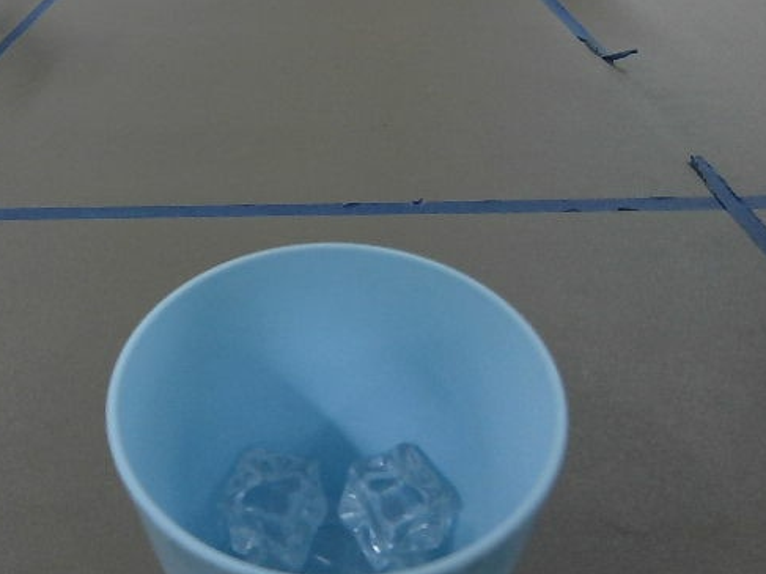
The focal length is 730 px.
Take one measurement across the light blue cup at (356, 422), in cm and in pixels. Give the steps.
Physical span ≈ 7.5 cm
Edge pixels: (107, 422), (565, 422)
Span in pixels = 565 - 107 = 458 px
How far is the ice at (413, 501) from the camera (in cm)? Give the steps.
Physical span ≈ 2.6 cm
Edge pixels: (348, 529), (454, 485)
Span in pixels = sqrt((454 - 348)^2 + (529 - 485)^2) = 115 px
Depth = focal length * physical span / span in pixels = 730 * 2.6 / 115 = 16.5 cm
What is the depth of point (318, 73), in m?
0.459
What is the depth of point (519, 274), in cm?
28.4
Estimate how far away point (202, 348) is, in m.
0.154
